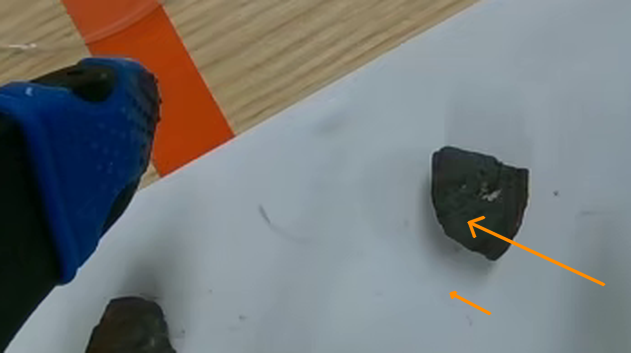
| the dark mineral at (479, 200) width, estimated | 0.023 m |
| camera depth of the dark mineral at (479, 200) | 0.160 m |
